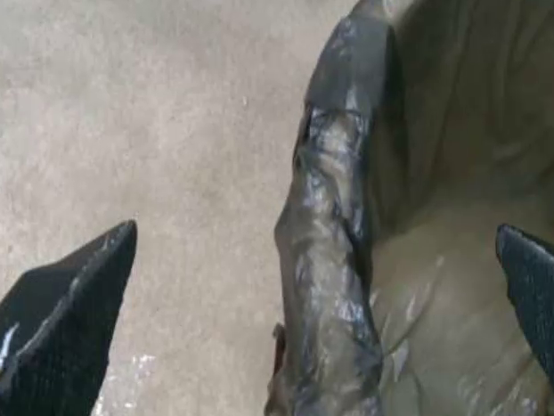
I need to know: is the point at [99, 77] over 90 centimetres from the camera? Nope.
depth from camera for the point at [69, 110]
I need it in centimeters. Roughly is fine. 39
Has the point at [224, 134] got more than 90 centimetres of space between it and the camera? Nope.
